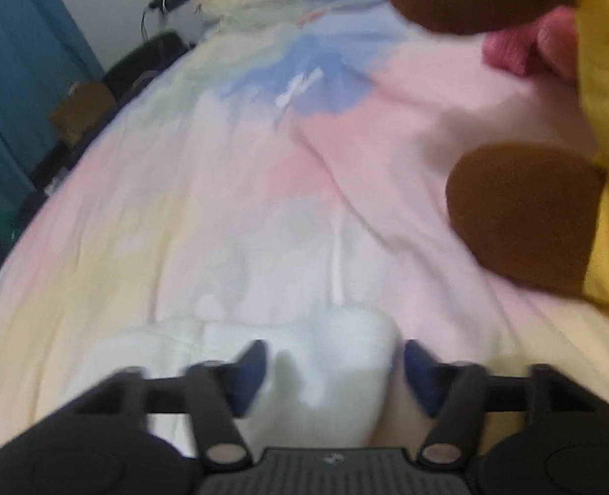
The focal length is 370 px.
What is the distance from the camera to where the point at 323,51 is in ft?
1.461

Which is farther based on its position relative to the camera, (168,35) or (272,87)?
(168,35)

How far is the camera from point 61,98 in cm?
152.0

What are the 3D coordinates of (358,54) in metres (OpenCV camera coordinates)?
(0.060, -0.231, 0.396)

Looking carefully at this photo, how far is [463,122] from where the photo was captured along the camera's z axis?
0.807ft

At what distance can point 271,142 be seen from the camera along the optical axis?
331mm

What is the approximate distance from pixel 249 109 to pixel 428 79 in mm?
202

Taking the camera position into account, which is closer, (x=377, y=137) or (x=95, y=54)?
(x=377, y=137)

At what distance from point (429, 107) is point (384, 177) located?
0.088m

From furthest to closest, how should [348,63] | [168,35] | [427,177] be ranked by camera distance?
1. [168,35]
2. [348,63]
3. [427,177]

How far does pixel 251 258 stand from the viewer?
24.4 centimetres

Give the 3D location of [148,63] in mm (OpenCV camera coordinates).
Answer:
(-686, -795, 1353)

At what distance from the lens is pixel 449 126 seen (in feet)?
0.818

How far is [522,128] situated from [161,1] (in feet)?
5.243

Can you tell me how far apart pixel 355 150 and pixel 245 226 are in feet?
0.331

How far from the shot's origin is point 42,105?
143.0cm

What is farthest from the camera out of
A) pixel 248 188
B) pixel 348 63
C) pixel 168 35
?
pixel 168 35

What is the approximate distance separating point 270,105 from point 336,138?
131mm

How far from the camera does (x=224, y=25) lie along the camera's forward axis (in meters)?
0.849

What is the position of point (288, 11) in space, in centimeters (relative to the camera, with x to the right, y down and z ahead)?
(-4.9, -55.0, 73.6)

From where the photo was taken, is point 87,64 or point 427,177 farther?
point 87,64

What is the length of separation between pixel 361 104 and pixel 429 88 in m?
0.063

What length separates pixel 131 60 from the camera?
53.67 inches
